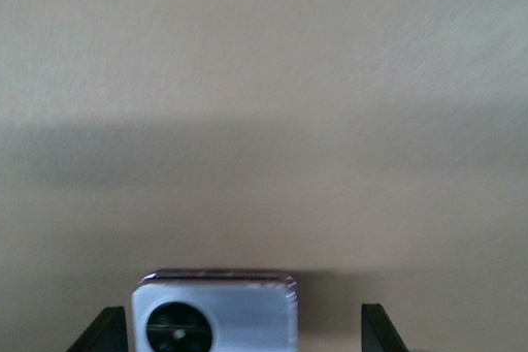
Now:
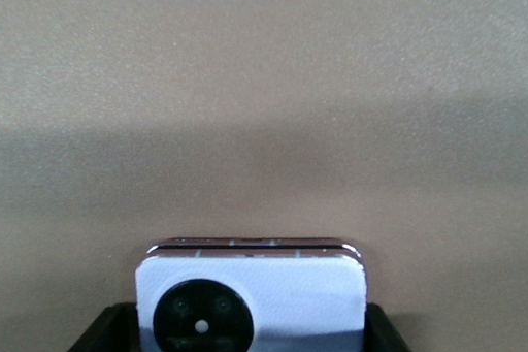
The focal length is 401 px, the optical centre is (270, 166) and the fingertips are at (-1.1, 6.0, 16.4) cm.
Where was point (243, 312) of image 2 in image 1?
[207, 324]
